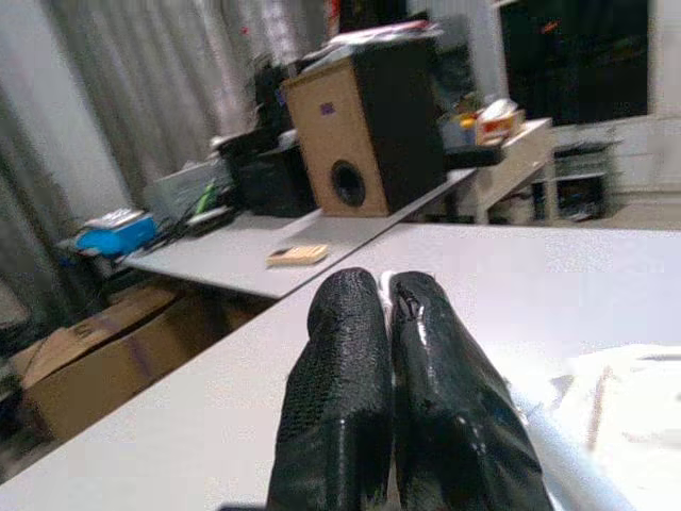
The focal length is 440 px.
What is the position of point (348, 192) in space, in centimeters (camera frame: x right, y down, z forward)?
(1.4, -14.5, 95.1)

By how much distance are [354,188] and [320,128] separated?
5.84 inches

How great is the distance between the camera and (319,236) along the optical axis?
3.006 feet

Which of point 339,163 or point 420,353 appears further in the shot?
point 339,163

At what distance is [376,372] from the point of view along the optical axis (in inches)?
2.45

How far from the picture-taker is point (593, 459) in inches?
11.09

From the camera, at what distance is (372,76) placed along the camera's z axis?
82.9 centimetres

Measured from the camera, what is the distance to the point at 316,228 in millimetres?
969

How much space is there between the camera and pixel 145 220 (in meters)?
1.281

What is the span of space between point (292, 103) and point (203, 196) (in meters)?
0.503

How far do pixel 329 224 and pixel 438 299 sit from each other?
902 millimetres

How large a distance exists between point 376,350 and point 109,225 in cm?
140.4

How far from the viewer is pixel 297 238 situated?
94.6 cm

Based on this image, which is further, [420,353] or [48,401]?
[48,401]

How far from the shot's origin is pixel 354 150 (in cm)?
88.3

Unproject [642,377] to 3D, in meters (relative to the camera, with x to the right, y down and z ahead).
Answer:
(0.227, 0.090, 0.320)

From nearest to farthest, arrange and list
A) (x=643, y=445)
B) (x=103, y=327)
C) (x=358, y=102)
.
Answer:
(x=643, y=445) → (x=358, y=102) → (x=103, y=327)

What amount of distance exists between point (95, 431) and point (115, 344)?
617mm

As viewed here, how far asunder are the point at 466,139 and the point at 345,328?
1.167 metres

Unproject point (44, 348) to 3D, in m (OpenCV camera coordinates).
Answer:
(-0.788, 0.240, 1.123)

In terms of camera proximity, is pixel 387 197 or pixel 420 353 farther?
pixel 387 197

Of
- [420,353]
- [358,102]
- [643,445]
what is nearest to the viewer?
[420,353]

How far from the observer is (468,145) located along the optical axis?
44.45 inches
